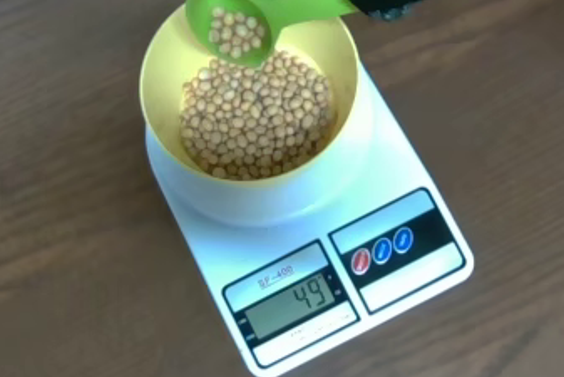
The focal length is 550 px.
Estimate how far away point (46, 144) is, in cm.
38.4
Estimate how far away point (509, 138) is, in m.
0.36
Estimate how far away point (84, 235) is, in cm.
36.7
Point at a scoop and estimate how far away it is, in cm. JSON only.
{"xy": [297, 7], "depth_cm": 22.9}
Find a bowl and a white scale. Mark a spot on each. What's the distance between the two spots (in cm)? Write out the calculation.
Bowl: pixel (263, 203), depth ≈ 30.9 cm
White scale: pixel (312, 278), depth ≈ 32.9 cm
Difference in the image plane ≈ 5.2 cm
Depth difference = 32.9 - 30.9 = 2.0 cm
Straight-line distance = sqrt(difference in the image plane^2 + depth difference^2) = sqrt(5.2^2 + 2.0^2) = 5.6 cm
